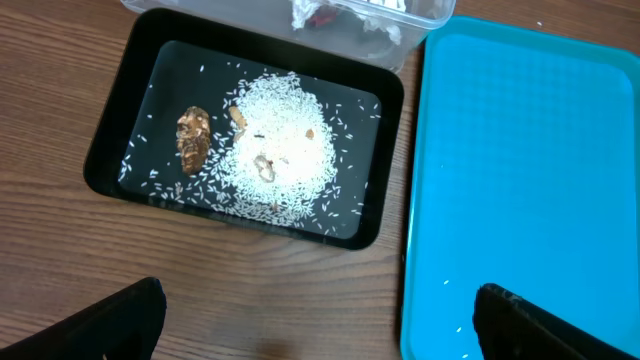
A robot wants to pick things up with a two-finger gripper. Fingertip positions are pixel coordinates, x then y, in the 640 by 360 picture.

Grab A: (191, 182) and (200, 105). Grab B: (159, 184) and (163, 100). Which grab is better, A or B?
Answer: A

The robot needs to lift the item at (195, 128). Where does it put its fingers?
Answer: [[172, 142], [220, 144]]

